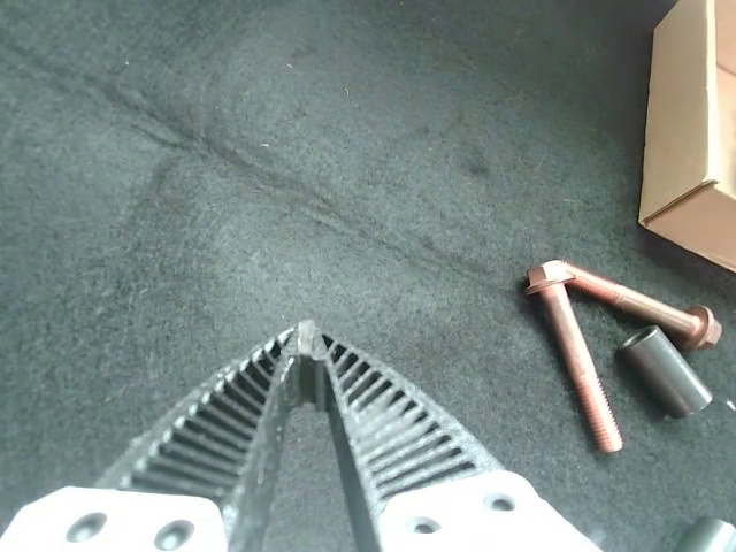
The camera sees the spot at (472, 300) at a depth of 20 centimeters.
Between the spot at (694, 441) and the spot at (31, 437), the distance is 23 centimeters.
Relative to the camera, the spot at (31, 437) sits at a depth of 14 centimeters.
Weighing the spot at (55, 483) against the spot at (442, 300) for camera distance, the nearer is the spot at (55, 483).
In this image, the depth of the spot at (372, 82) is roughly 23 centimeters.
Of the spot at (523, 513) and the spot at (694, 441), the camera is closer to the spot at (523, 513).
